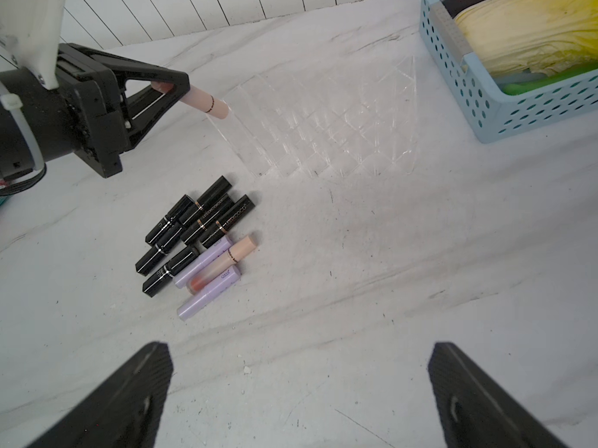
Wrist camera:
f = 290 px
Q1. Holding the gripper still, which way must the lavender tube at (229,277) be shifted, left or right as the camera sees it, to end up at the gripper?
A1. right

Q2. A gripper heading camera-right to come level with the lavender tube halts here. Which error is this, overshot or stopped short?
A2. overshot

Q3. Would the centre of the photo get closer to the blue basket at (499,115) if the blue basket at (499,115) were nudged slightly leftward?
A3. yes

